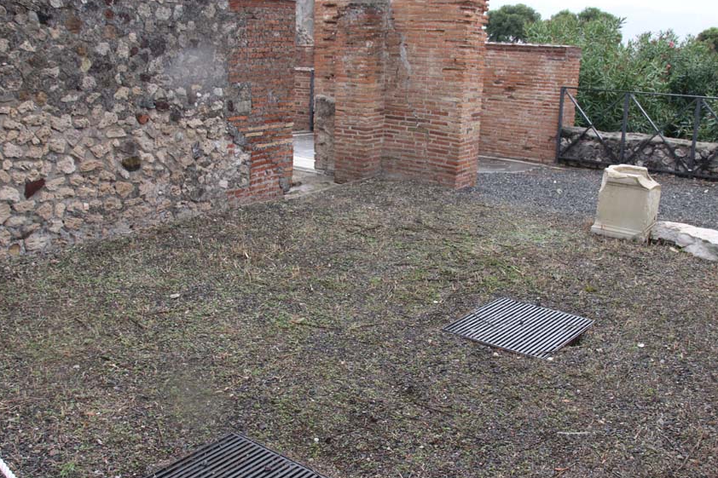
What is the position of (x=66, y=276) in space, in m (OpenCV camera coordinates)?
(-2.13, 0.27, 5.03)

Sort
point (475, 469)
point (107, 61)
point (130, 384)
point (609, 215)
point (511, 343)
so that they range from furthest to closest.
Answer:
point (609, 215) > point (107, 61) > point (511, 343) > point (130, 384) > point (475, 469)

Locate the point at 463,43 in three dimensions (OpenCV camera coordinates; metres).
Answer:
(1.22, -2.29, 8.04)

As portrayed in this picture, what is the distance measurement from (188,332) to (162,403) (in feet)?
2.66

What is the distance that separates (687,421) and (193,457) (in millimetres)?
2418

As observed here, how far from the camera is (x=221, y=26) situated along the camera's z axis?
254 inches

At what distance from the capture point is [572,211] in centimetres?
785

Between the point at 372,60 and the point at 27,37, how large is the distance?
4343mm

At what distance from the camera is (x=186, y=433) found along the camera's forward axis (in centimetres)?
330

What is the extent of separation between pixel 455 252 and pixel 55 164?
10.9ft

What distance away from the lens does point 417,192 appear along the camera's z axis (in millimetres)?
8249

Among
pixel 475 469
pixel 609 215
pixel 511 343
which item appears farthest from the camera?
pixel 609 215

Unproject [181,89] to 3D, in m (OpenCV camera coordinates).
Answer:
(-1.59, -1.34, 6.17)

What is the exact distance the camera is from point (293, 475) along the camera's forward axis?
3.03 metres

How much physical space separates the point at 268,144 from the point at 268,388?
13.0ft

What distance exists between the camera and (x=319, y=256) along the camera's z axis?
227 inches

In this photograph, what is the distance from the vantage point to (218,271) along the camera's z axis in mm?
5311

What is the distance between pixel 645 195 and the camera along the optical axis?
254 inches

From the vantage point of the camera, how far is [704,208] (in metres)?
8.43

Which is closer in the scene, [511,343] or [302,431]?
[302,431]

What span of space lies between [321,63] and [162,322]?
585 cm

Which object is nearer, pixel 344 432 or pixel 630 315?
pixel 344 432

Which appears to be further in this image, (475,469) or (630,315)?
(630,315)
